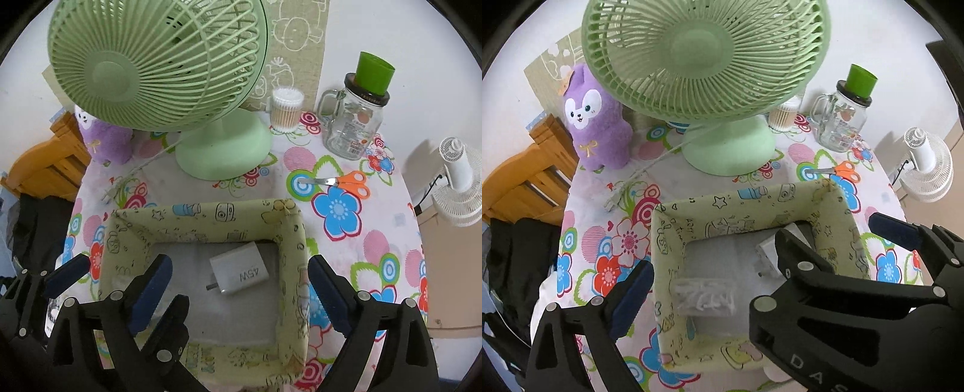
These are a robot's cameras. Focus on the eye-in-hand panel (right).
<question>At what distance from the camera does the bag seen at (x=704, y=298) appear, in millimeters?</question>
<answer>around 144 millimeters</answer>
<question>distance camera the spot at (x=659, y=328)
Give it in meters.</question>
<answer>around 0.119 meters</answer>
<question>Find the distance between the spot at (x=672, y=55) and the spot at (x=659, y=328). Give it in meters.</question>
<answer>around 0.203 meters</answer>
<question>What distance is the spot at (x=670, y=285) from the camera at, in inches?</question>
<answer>around 5.8 inches</answer>
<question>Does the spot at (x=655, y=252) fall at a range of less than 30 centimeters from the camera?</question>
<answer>yep</answer>
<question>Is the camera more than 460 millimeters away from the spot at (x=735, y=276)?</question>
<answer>nope</answer>
